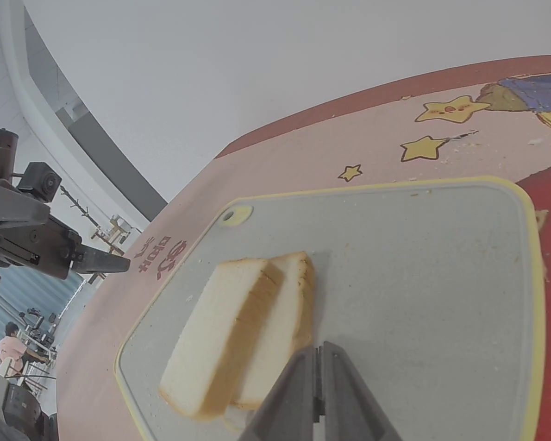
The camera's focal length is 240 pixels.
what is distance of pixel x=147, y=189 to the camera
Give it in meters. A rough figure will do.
~2.44 metres
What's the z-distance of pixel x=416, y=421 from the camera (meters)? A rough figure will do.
~0.05 metres
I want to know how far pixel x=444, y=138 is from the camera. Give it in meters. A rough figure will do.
~0.15 metres
